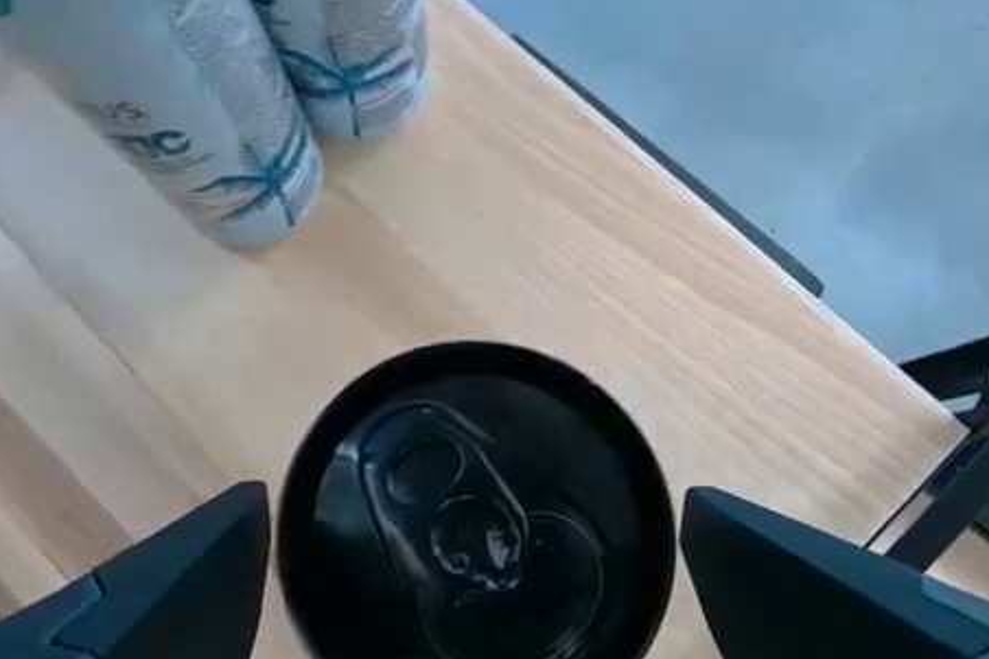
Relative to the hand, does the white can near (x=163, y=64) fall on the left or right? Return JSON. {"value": "left"}
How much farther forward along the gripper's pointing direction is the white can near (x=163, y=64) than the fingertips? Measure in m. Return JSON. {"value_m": 0.082}
